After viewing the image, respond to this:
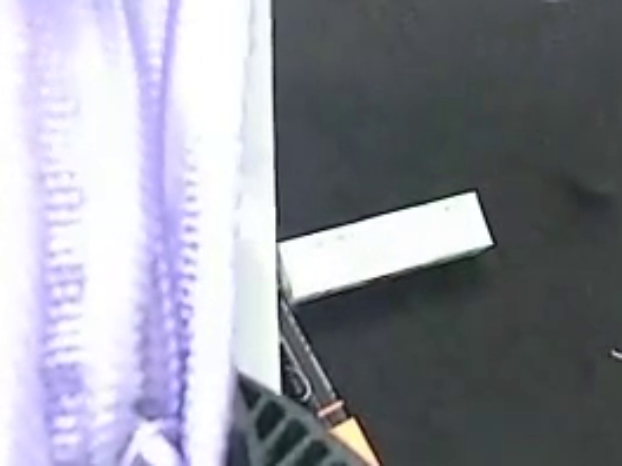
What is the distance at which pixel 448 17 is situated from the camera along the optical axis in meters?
0.328

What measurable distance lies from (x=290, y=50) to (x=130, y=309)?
0.223m

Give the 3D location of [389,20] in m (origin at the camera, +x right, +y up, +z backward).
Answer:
(0.024, 0.064, -0.324)

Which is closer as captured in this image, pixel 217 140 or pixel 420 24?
pixel 217 140

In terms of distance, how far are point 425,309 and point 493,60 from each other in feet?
0.262

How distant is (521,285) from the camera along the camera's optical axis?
31.4cm

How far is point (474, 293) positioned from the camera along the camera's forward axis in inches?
12.25

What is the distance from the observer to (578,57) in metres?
0.332

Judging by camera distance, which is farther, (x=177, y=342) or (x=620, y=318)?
(x=620, y=318)

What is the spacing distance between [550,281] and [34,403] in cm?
24.1

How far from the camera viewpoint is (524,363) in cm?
30.9

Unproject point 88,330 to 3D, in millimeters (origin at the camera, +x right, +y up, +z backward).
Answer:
(-21, -9, -101)

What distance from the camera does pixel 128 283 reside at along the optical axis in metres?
0.103

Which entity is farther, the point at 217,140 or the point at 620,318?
the point at 620,318

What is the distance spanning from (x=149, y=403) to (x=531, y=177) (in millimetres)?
231

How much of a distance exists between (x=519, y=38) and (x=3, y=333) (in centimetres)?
26.3

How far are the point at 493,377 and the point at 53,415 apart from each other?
0.732ft

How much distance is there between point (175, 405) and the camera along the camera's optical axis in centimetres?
11.0

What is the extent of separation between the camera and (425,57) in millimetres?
324

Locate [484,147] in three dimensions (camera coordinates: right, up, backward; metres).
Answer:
(0.051, 0.025, -0.321)

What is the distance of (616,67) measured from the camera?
0.334 m
